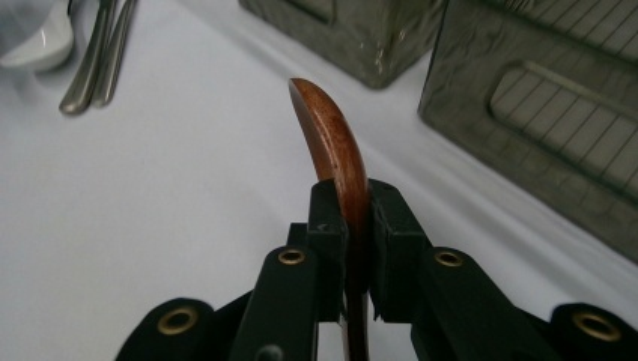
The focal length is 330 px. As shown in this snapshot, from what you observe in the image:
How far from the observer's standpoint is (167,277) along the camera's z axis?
0.157m

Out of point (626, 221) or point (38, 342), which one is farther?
point (38, 342)

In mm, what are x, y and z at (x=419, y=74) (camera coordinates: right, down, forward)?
(62, -66, 202)

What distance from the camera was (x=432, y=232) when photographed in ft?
0.502

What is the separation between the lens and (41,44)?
0.804 feet

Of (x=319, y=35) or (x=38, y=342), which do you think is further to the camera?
(x=319, y=35)

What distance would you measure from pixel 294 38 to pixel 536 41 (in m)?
0.158

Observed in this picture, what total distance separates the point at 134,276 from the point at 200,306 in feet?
0.411

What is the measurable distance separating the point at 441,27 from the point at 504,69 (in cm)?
3.2

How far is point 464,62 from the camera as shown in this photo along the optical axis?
138 millimetres

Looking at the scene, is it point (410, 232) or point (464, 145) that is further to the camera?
point (464, 145)

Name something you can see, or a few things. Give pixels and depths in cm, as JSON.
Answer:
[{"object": "wooden spoon", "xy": [331, 142], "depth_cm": 9.0}]

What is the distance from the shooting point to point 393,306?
73mm

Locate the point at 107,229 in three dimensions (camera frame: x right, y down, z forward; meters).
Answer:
(-0.113, 0.026, 0.174)

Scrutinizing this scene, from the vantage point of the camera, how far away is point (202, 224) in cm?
16.9

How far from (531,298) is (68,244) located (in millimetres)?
224

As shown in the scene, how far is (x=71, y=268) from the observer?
165 millimetres

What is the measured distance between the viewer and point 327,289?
0.238 feet
